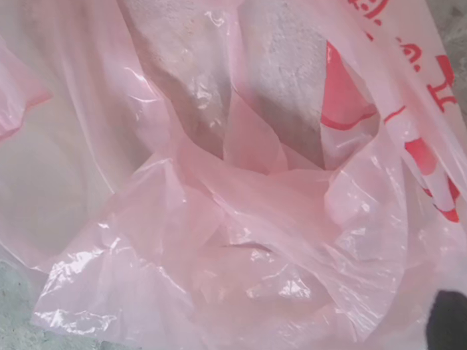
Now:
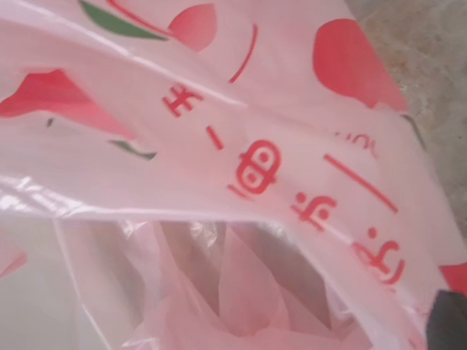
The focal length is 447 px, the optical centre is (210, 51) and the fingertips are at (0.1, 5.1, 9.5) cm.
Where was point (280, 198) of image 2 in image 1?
out of view
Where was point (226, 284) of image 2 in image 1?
[230, 141]
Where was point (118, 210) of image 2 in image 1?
out of view
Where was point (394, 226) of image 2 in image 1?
out of view
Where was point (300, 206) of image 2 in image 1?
out of view
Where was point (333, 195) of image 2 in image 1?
out of view
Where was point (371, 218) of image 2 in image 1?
out of view
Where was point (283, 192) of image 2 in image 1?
out of view
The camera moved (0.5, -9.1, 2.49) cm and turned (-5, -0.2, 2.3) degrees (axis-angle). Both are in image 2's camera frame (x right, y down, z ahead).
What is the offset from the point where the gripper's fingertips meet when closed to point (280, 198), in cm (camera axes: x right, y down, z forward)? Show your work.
Same point in image 1: out of view, so can't triangulate
Estimated depth ~ 13.0 cm
Right of the camera ~ 2.0 cm
Down from the camera ~ 4.0 cm
Offset = (right, down, depth) - fingertips = (2.0, 4.0, 13.0) - (0.1, 5.1, 9.5) = (1.9, -1.1, 3.5) cm
Would the fingertips close on that exact spot? no
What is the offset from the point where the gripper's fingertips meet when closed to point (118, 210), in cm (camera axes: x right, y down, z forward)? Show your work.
Same point in image 1: out of view, so can't triangulate
Estimated depth ~ 13.0 cm
Right of the camera ~ -2.7 cm
Down from the camera ~ 4.3 cm
Offset = (right, down, depth) - fingertips = (-2.7, 4.3, 13.0) - (0.1, 5.1, 9.5) = (-2.8, -0.8, 3.5) cm
Would the fingertips close on that exact spot? no
